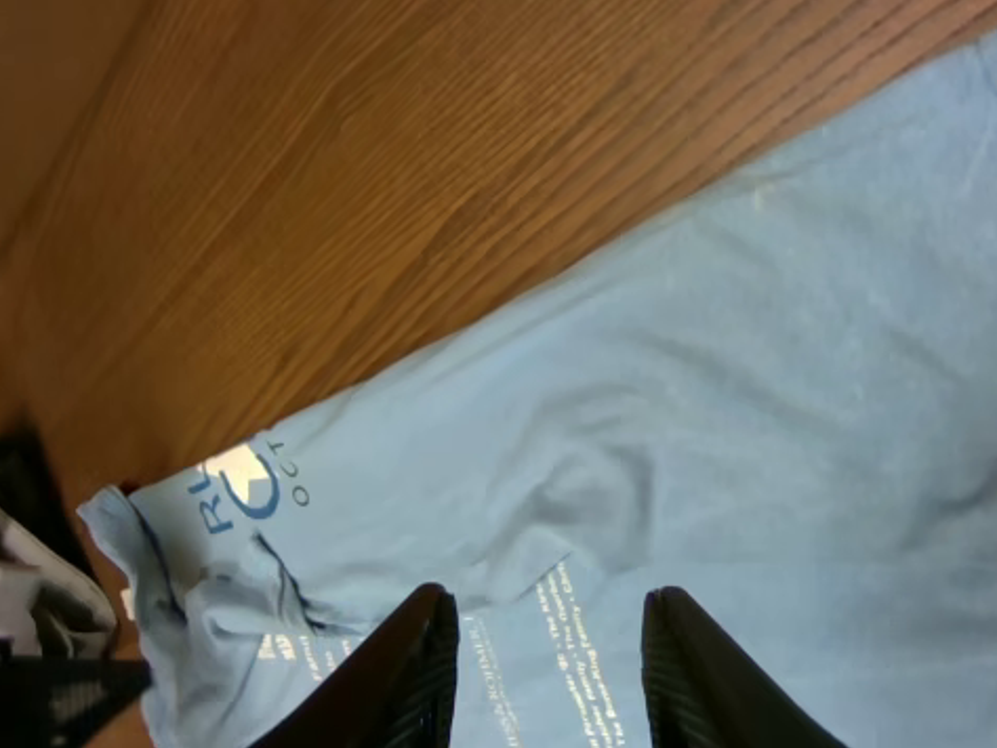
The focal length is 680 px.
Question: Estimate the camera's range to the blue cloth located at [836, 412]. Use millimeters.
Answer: 255

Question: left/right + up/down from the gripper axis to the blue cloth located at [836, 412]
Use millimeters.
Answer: 108 right and 49 down

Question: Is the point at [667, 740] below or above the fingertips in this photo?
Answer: below

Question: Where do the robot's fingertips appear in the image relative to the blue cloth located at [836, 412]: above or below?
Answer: below

